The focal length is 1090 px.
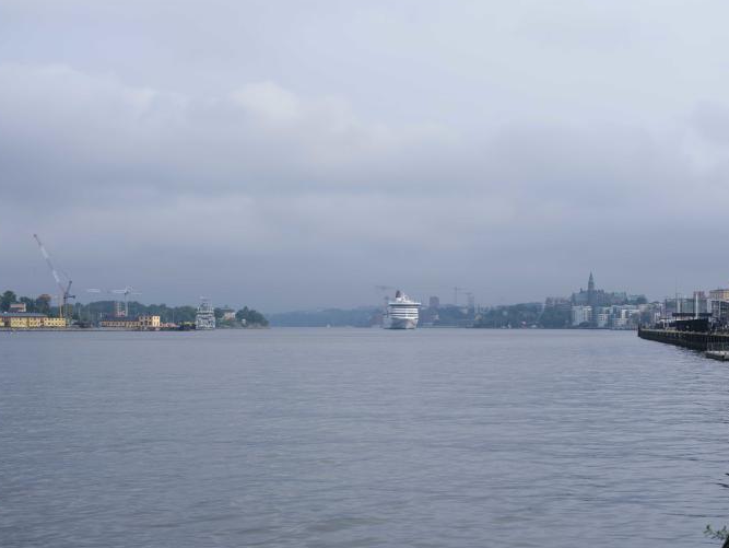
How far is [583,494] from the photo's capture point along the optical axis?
27727 mm

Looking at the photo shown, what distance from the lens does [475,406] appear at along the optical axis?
59848 mm

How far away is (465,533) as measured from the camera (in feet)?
75.7

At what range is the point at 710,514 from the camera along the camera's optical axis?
24.7 m

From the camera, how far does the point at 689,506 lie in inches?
1013

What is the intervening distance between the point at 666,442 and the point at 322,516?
19327mm

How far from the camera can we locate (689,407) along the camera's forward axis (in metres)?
57.5

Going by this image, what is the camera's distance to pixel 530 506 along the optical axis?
26098 mm

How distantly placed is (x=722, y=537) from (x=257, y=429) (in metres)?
28.9

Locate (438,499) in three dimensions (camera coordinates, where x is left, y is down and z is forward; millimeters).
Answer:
(-1894, 5741, 27626)

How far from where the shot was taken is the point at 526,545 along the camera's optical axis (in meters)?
21.7

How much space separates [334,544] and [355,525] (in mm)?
1937

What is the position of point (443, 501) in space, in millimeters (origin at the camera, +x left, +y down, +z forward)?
(-1979, 5721, 27264)

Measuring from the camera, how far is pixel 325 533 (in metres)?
23.6

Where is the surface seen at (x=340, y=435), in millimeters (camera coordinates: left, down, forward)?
(980, 6620, 44551)

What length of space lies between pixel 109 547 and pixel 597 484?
44.8 feet
